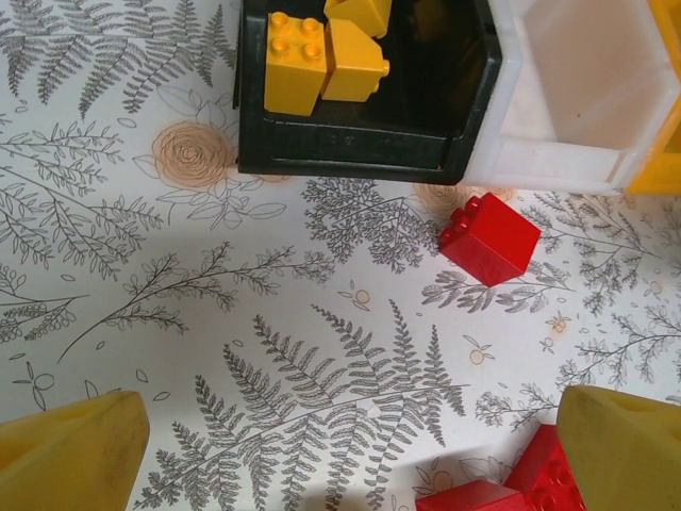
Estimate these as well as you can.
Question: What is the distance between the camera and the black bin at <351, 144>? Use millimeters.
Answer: 202

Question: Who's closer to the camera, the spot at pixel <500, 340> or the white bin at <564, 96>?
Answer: spot at pixel <500, 340>

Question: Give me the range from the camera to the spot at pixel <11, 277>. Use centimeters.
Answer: 17.6

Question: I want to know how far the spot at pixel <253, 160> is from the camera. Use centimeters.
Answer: 19.1

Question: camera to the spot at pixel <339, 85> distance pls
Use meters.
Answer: 0.237

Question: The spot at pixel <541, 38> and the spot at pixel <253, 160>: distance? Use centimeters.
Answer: 26.4

